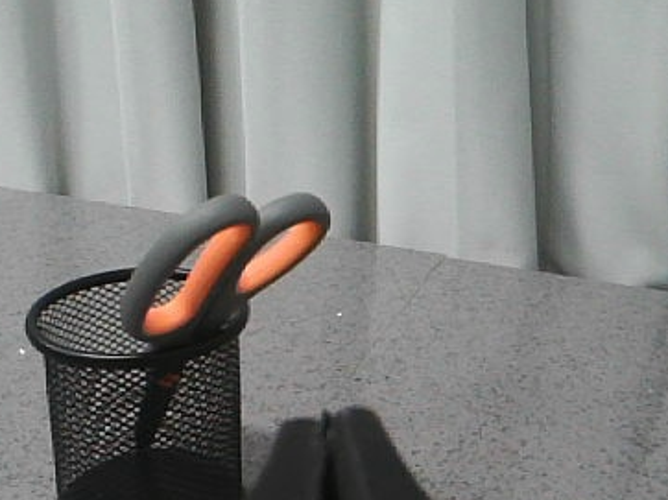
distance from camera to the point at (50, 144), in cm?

83.5

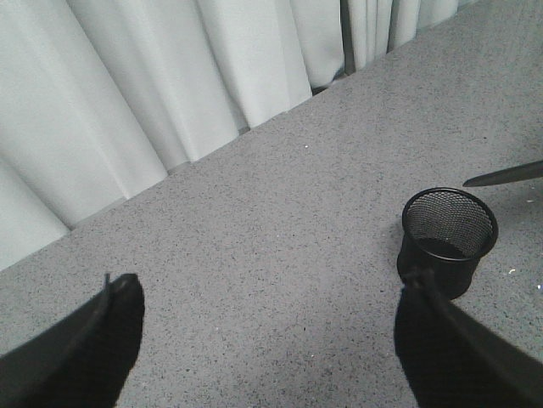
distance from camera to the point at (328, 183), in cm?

59.7

